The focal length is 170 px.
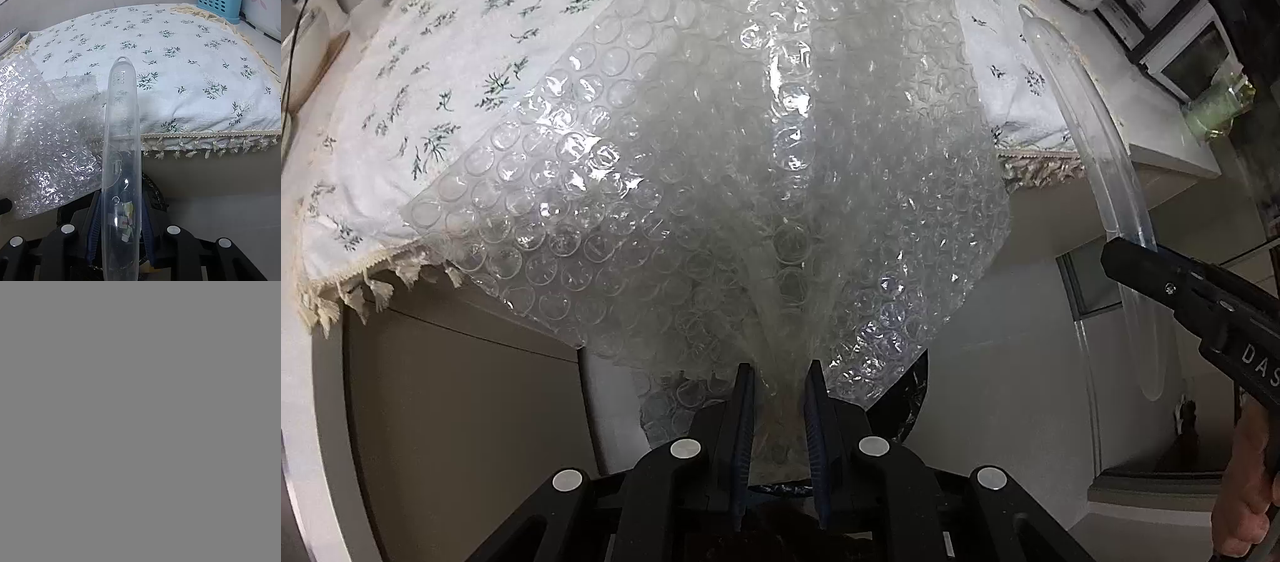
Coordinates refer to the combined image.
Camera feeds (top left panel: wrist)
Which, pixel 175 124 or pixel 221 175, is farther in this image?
pixel 221 175

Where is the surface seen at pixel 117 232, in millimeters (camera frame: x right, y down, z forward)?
(-14, 60, 100)

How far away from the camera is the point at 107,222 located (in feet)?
0.34

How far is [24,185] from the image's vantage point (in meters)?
0.16

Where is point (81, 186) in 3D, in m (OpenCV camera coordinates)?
(-0.063, 0.049, 0.172)

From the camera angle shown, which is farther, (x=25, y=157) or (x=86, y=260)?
(x=25, y=157)

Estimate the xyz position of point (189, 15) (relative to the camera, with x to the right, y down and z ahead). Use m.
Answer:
(0.161, -0.383, 0.408)

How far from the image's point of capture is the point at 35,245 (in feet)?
0.19

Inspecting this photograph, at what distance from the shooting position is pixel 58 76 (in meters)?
0.32

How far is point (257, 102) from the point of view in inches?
8.85

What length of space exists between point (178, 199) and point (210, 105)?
0.82 metres

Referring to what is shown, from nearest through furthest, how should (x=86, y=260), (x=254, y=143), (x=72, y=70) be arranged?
1. (x=86, y=260)
2. (x=254, y=143)
3. (x=72, y=70)

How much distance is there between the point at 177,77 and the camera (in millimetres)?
266

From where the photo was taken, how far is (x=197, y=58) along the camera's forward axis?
0.29 metres

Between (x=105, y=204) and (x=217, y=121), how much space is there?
19.6 cm

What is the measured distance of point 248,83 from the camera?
0.818 ft

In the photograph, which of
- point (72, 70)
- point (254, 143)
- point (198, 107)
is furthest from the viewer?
point (72, 70)

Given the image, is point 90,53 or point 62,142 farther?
point 90,53

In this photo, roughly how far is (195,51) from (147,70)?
119 mm

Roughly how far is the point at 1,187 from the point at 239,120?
1.089 feet

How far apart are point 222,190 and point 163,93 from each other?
693 mm

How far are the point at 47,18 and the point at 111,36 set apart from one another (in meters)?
0.42

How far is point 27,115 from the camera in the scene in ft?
0.49
